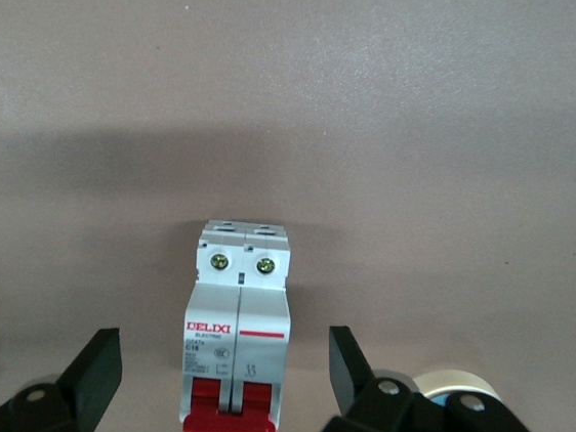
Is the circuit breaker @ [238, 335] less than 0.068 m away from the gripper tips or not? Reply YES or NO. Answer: YES
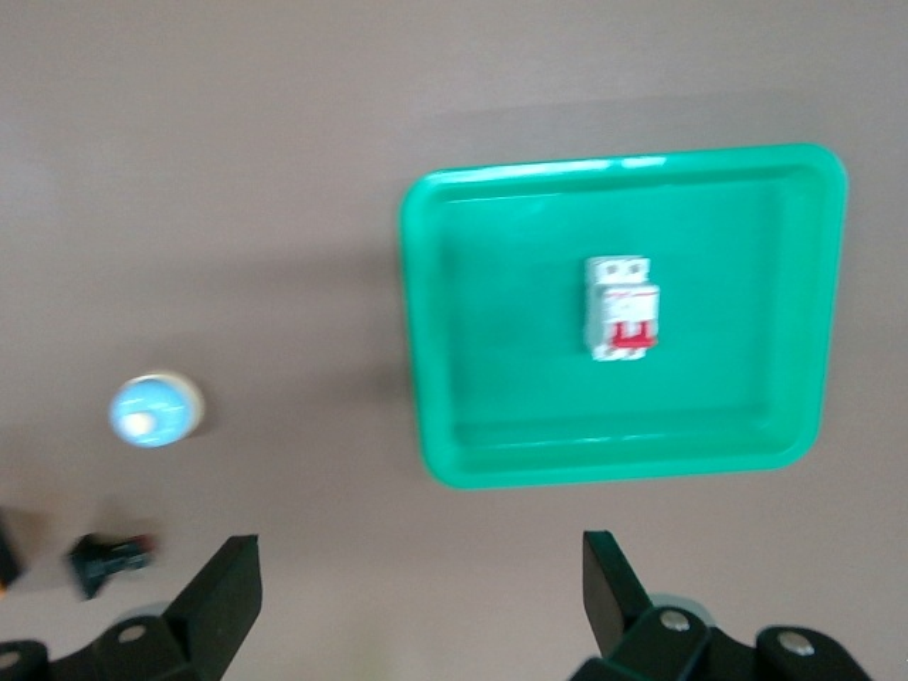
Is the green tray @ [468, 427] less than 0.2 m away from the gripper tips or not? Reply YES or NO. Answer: NO
